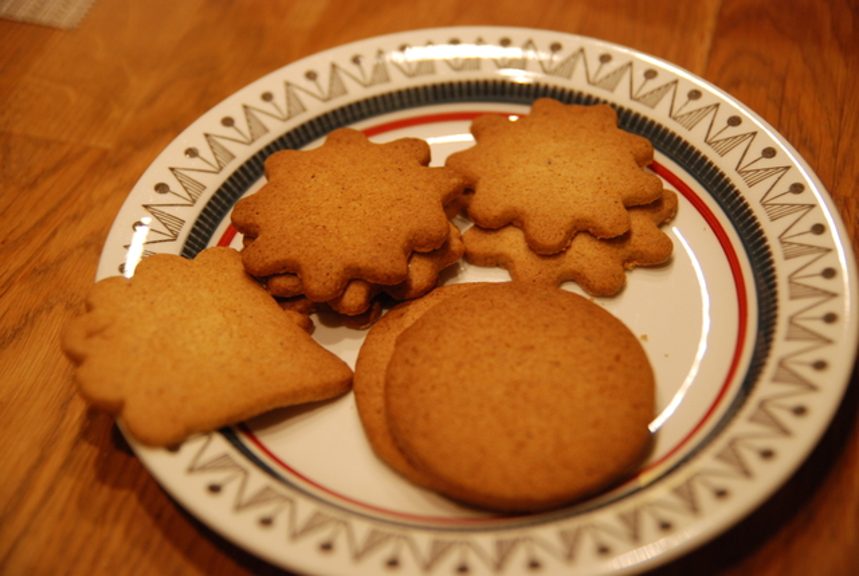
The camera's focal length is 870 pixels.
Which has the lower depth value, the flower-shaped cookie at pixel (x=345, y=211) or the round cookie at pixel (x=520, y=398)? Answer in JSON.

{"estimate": "round cookie"}

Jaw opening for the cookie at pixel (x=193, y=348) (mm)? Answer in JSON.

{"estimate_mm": 46}

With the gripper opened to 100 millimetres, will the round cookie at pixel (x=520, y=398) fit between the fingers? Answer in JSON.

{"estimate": true}

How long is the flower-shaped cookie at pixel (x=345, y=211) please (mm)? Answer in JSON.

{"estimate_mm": 61}

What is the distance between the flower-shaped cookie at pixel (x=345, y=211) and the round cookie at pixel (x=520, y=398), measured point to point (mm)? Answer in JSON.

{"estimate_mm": 71}

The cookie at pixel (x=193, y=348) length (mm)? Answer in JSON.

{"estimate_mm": 72}

